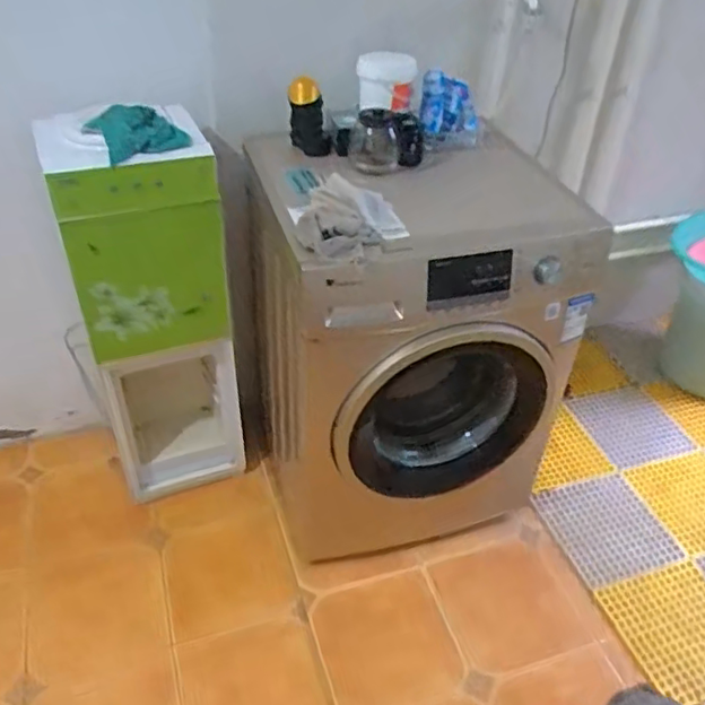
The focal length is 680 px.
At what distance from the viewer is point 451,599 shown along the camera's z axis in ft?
5.113

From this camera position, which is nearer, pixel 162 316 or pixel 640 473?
pixel 162 316

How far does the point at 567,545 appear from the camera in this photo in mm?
1694

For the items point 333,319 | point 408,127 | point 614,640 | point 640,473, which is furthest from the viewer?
point 640,473

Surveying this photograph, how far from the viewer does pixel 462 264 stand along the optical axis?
114.2cm

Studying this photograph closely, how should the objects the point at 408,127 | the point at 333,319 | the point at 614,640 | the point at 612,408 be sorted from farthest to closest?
the point at 612,408, the point at 614,640, the point at 408,127, the point at 333,319

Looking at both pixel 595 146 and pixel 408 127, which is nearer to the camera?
pixel 408 127

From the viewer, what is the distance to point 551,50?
5.331ft

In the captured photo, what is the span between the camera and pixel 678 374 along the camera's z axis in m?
2.041

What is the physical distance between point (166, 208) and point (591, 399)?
1.390 m

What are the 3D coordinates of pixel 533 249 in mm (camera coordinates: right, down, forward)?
(316, -180, 1179)

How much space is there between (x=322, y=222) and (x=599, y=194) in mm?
1267

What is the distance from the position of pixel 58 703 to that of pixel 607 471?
140.5 cm

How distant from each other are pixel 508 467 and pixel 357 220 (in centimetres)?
74.2

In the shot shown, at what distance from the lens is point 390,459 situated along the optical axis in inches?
56.79

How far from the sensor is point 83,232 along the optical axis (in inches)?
48.33

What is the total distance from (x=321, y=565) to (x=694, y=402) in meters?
1.227

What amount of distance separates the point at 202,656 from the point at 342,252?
93.4 cm

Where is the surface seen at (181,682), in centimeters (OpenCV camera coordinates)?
(-35.3, 68.2, 140.2)

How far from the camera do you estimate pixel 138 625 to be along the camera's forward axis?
1476mm

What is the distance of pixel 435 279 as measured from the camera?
1.137 m

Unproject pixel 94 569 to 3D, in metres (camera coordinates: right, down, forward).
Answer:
(-0.599, 0.505, 1.574)

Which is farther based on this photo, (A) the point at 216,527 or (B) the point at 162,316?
(A) the point at 216,527
